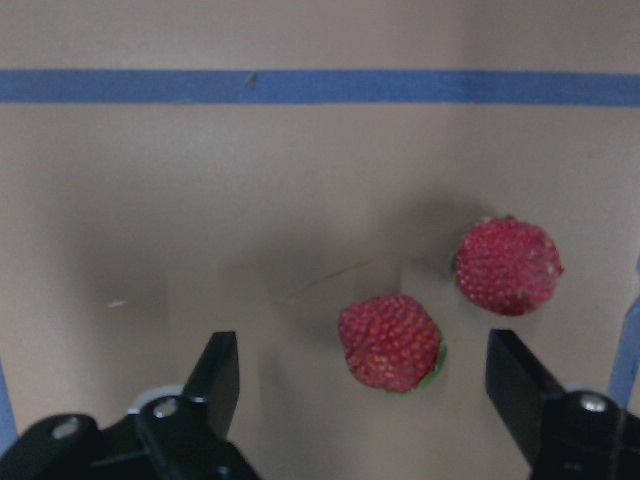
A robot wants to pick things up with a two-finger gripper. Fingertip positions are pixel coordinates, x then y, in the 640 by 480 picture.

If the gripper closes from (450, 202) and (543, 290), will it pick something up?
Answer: Yes

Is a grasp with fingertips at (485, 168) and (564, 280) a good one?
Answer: Yes

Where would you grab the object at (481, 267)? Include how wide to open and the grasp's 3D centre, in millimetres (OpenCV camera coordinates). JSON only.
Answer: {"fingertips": [[429, 173], [555, 319]], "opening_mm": 70, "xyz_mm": [55, 4, 154]}

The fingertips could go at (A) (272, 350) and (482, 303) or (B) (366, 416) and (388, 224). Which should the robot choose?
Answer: B

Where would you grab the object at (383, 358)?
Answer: [[383, 398], [393, 250]]

